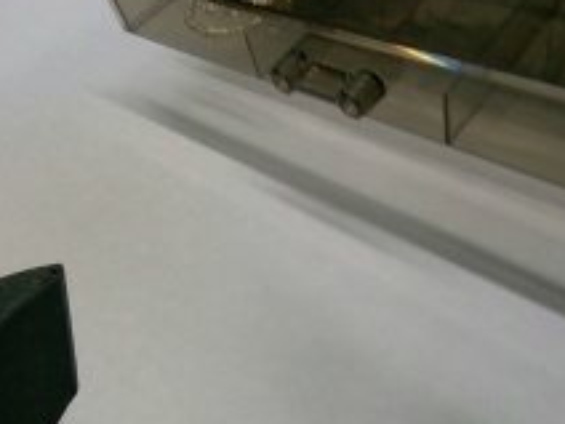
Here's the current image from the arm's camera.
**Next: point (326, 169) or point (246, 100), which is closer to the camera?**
point (326, 169)

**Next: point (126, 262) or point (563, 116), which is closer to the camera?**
point (563, 116)

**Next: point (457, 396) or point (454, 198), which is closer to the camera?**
point (457, 396)

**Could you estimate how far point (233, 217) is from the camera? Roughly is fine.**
roughly 8 inches

